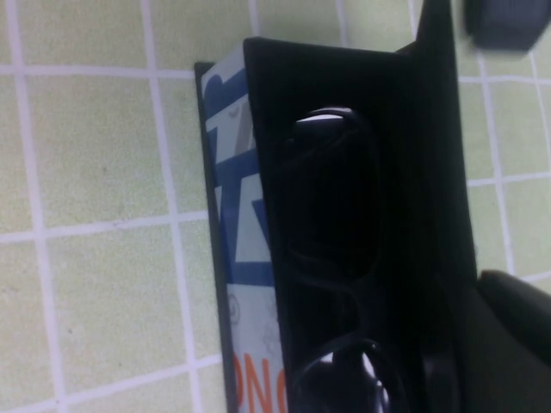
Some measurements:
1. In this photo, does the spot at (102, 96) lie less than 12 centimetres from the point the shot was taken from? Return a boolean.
False
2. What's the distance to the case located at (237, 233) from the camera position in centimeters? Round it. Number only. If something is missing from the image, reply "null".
16
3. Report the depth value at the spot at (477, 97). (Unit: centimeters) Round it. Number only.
24
